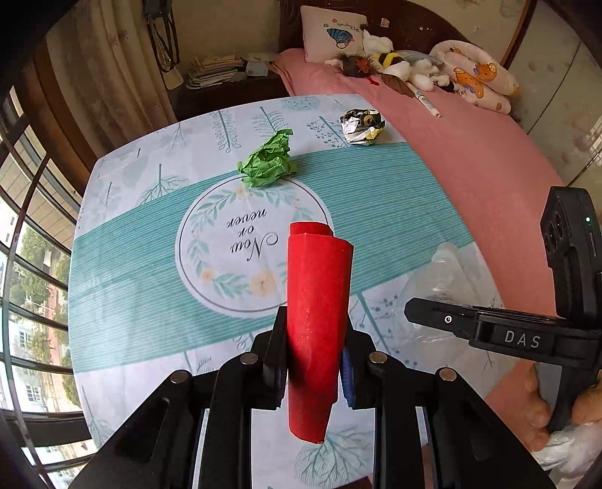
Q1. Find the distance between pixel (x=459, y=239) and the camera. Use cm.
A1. Approx. 31 centimeters.

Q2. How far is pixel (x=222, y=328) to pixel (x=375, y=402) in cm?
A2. Approx. 20 centimeters.

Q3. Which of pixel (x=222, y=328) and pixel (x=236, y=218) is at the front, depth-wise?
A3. Pixel (x=222, y=328).

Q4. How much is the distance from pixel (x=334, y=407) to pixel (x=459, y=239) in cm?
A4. Approx. 29 centimeters.

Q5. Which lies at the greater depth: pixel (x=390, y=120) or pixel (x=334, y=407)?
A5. Pixel (x=390, y=120).

